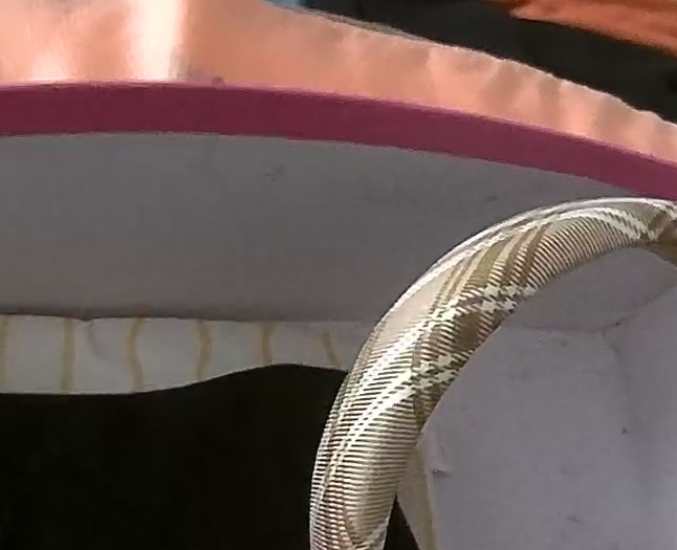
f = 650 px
The spot at pixel [29, 0] or the spot at pixel [129, 218]: which one is nearer the camera?
spot at pixel [129, 218]

Quick one: depth of the spot at pixel [65, 315] (cm)? Leave out the unit.
18.5

How far is the spot at pixel [516, 166] from me, looking through this camera (cm)? Leave out the unit.
15.1

How far from the spot at pixel [65, 315] is the spot at pixel [516, 166] (cm)? Leave out the unit.
13.5

